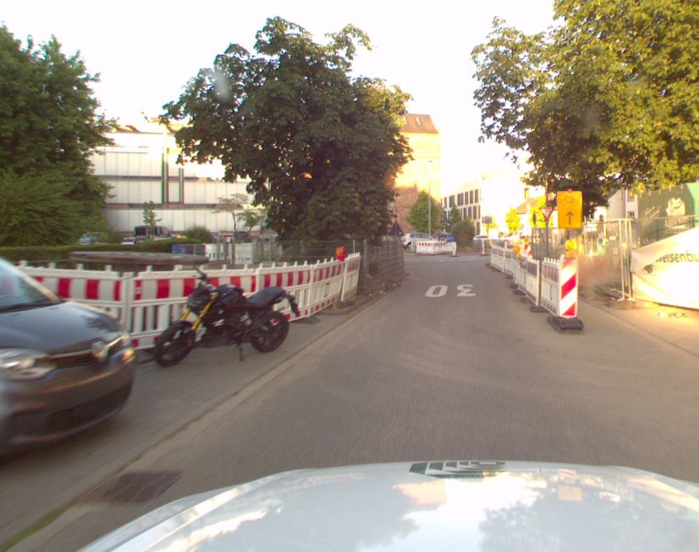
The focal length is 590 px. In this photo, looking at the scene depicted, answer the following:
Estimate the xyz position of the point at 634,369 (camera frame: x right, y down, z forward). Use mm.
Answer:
(3348, 1081, 6437)

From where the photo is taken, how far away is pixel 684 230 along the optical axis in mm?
10518

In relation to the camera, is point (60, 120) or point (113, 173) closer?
point (60, 120)

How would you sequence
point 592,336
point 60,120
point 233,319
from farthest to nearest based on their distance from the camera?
point 60,120 > point 592,336 > point 233,319

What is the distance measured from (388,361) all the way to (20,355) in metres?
4.14

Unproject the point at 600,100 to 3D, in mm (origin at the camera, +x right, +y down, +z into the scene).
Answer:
(5635, -3845, 12108)

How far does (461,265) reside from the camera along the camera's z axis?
30.9 meters

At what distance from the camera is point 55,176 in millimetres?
29517

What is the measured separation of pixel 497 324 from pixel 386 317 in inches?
102

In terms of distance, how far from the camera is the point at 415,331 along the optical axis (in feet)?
32.7

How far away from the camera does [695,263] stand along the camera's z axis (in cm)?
1033

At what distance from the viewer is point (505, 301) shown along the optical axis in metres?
14.1

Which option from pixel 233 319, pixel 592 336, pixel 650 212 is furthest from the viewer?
pixel 650 212

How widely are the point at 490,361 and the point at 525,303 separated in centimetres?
701

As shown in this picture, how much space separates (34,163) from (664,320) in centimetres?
2893

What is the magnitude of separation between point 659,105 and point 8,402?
1697 centimetres

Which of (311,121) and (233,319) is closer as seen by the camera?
(233,319)

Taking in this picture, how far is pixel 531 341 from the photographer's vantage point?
8.48 m

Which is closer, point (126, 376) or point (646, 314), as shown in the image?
point (126, 376)

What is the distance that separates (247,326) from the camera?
26.8ft

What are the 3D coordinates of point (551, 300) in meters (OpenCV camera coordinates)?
(4.01, 0.48, 11.02)

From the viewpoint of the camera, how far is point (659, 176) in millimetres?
13294

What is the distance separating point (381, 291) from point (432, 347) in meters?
9.46
